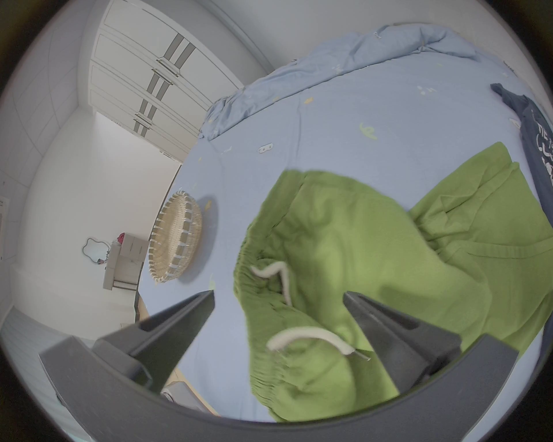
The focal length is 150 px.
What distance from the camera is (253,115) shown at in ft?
1.727

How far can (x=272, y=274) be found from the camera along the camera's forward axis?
173 millimetres

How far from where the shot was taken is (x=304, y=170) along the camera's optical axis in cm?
26.4

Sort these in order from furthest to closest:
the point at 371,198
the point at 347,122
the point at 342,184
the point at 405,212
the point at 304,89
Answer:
the point at 304,89, the point at 347,122, the point at 342,184, the point at 371,198, the point at 405,212

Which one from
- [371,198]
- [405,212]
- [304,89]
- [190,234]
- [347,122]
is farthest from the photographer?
[304,89]

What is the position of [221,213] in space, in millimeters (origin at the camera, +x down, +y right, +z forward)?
(-19, -141, 371)

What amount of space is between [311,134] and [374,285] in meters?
0.300

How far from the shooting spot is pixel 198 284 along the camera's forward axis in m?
0.329

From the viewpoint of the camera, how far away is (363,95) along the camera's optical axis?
247 millimetres

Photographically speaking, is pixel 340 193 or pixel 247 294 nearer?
pixel 247 294

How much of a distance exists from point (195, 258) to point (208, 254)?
0.224 feet

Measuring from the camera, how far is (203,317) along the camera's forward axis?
7.6 centimetres

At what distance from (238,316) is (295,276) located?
14.1cm

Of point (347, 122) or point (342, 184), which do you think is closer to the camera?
point (342, 184)

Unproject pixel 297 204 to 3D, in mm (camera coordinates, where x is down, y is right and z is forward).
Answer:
(-24, 30, 211)

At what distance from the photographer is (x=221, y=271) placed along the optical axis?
297 mm

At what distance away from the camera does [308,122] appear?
0.312m

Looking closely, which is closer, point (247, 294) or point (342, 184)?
point (247, 294)

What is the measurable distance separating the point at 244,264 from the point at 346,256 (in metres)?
0.119

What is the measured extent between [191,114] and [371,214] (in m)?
1.660

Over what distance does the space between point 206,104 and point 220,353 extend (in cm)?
157.0

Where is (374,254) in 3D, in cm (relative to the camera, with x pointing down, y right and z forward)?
(3.6, 10.6, 14.3)

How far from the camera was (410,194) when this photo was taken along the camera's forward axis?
0.150m
